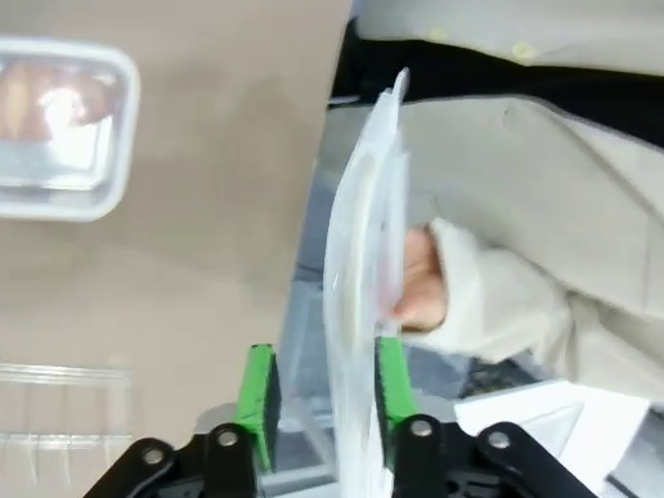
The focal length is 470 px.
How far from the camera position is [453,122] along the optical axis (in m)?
0.454

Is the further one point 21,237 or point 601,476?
point 601,476

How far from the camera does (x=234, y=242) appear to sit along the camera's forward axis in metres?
0.454

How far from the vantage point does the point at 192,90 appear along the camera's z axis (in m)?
0.390

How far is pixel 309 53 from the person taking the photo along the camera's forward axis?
426 millimetres

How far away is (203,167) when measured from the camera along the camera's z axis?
41.8 cm

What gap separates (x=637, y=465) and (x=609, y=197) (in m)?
2.697

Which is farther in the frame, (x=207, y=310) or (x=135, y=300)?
(x=207, y=310)

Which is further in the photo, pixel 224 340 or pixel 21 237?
pixel 224 340

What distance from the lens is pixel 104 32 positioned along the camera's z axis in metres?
0.338

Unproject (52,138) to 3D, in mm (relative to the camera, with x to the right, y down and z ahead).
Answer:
(-239, -97, 345)

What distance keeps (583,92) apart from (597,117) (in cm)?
2.7

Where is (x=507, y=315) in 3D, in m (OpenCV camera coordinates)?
(0.153, 0.057, 0.385)

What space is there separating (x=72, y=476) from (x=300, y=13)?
1.836 feet

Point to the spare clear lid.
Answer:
(366,327)

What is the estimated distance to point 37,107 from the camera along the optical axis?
296mm

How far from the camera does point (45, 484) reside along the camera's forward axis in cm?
42.8

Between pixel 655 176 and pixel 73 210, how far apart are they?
450mm
